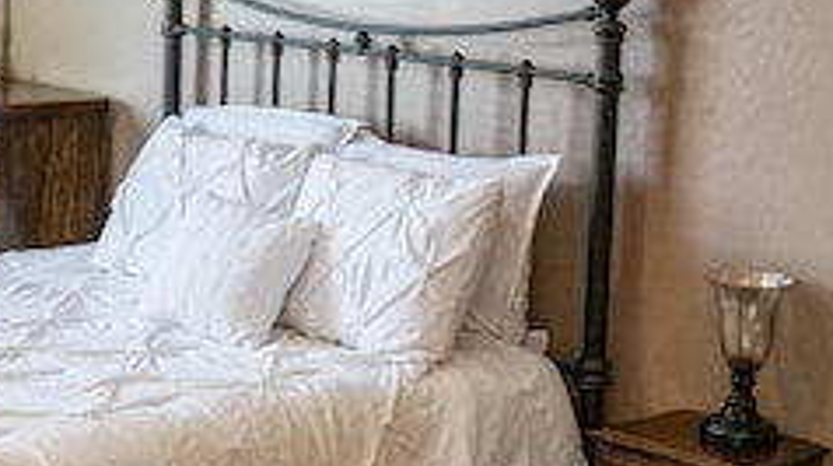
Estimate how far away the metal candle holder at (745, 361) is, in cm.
327.1
